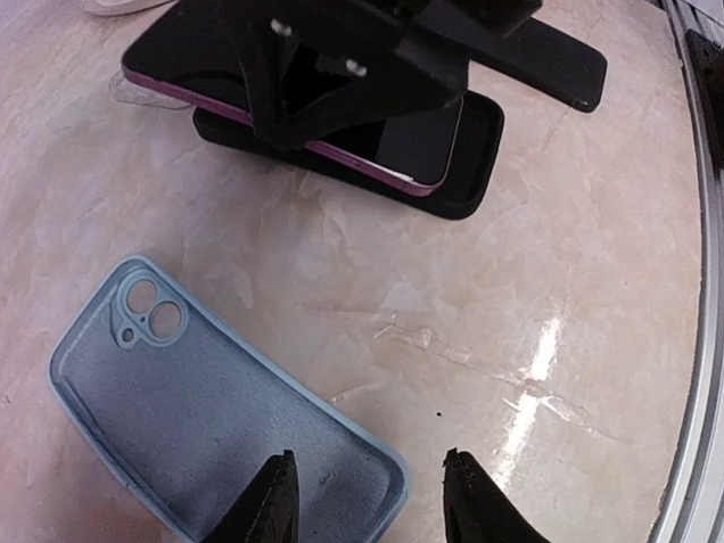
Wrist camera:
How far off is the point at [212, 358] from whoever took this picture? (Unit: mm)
148 mm
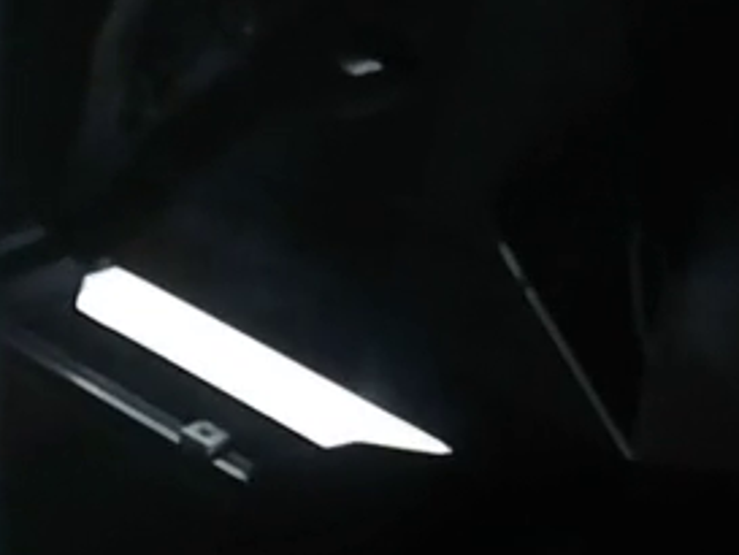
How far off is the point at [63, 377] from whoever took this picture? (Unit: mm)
89 mm
